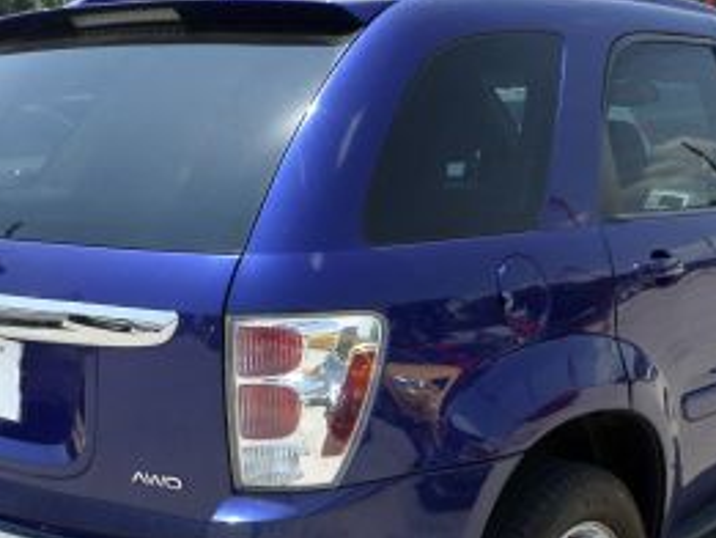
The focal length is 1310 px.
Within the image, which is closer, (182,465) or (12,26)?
(182,465)

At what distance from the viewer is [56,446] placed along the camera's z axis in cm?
255

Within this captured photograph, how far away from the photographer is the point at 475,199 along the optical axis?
2.73 metres

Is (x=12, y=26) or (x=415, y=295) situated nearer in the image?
(x=415, y=295)

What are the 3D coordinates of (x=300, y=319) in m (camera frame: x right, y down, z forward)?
(-0.10, 0.09, 2.33)

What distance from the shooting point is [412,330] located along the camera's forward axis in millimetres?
2443

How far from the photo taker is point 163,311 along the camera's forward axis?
237 cm

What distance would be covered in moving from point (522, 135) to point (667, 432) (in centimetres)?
81

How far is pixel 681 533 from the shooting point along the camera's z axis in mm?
3339

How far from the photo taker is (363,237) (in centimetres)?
246

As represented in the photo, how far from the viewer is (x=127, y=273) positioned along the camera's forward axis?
2.45 m

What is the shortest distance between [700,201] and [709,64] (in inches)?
18.9

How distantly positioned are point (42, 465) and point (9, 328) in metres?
0.28

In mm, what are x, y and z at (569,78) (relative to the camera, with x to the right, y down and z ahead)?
(491, -440, 3089)

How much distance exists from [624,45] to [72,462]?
1736 millimetres

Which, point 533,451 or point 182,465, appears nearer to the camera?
point 182,465

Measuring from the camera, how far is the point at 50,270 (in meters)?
2.55

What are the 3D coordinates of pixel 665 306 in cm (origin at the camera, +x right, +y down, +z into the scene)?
(74, 9, 315)

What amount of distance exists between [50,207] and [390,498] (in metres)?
0.92

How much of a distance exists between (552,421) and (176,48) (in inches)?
44.2

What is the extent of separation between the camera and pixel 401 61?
2677mm
